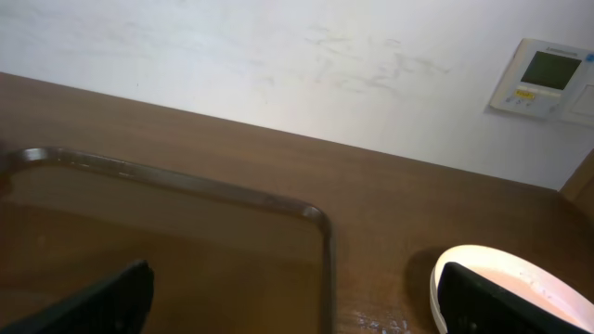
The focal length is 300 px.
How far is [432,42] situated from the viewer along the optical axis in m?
0.535

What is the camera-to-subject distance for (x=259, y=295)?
282 mm

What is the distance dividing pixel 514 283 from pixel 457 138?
1.118 ft

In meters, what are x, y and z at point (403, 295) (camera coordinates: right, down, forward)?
(0.115, 0.137, 0.315)

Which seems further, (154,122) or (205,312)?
(154,122)

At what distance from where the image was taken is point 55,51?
0.597 m

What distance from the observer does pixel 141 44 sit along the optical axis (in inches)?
22.89

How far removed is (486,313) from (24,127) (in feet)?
1.974

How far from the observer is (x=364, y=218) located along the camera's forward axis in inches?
16.63

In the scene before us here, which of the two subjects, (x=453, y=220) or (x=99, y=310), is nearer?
(x=99, y=310)

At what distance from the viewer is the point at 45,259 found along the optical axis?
27.0 centimetres

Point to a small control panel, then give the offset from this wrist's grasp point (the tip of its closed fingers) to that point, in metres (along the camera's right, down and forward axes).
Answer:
[548,78], offset (0.451, -0.190, 0.434)

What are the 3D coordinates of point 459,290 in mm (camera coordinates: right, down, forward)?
(46, 35, 82)

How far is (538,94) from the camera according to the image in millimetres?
545

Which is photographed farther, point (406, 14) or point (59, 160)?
point (406, 14)

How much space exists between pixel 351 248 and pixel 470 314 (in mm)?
292

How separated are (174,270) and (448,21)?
0.567m

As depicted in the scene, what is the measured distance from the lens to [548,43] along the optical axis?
20.04 inches
